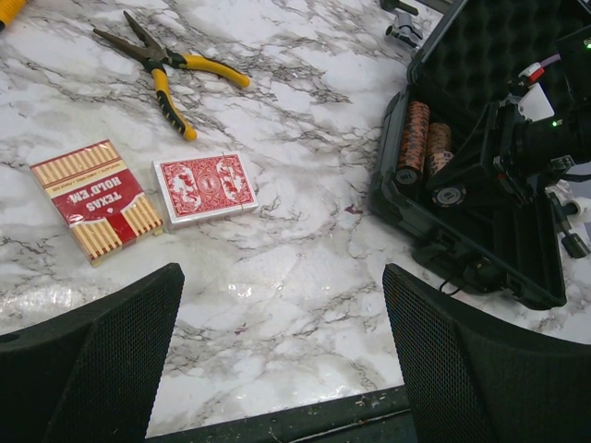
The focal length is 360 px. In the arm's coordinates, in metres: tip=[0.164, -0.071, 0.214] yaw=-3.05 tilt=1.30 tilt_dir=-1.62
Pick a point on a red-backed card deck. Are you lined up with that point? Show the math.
Red-backed card deck: at (204, 188)
Where the gripper would land, going straight down: (186, 327)
Error right in the picture: about 0.000 m
Error up in the picture: about 0.128 m
Picture right, in the arm's axes = (cos(yaw), sin(yaw)) = (cos(-3.05), sin(-3.05)) = (-0.996, -0.091)
Picture up, in the arm's axes = (-sin(yaw), cos(yaw)) = (0.091, -0.996)
Move = error right * picture right + error up * picture up = 0.000 * (-0.996, -0.091) + 0.128 * (0.091, -0.996) = (0.012, -0.127) m
New position = tip + move = (0.164, -0.071) + (0.012, -0.127) = (0.176, -0.198) m
Length of the move = sqrt(0.012^2 + (-0.127)^2) = 0.128 m
Lined up (within 0.02 m)? 0.128 >= 0.02, so no
